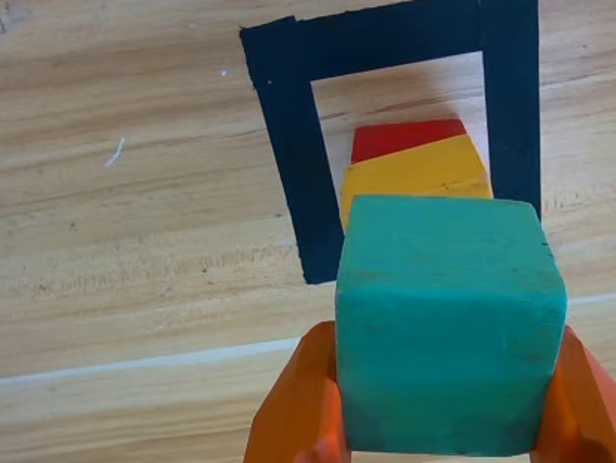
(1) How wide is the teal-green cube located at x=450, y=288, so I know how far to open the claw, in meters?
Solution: 0.039 meters
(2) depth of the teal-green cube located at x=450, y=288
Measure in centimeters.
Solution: 10.0 centimeters
